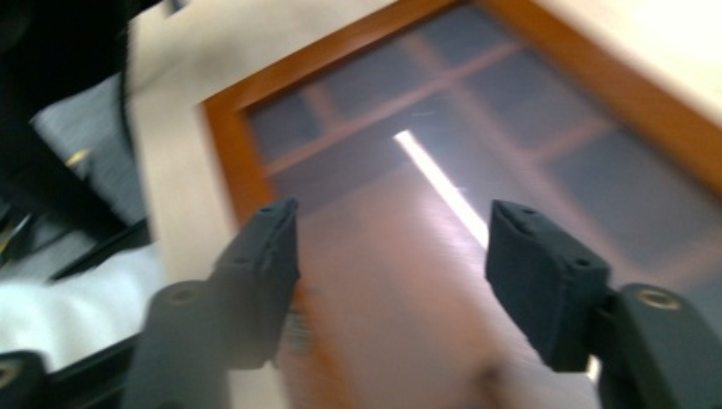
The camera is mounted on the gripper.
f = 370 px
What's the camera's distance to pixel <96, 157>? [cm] Roughly 157.4 centimeters.
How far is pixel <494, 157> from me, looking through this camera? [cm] Roughly 22.6 centimeters.
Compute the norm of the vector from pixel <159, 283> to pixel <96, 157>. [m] Roughly 1.590 meters.
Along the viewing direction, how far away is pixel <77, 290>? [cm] Roughly 33.4 centimeters.
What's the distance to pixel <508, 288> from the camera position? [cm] Roughly 9.0 centimeters.
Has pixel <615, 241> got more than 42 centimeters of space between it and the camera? No.
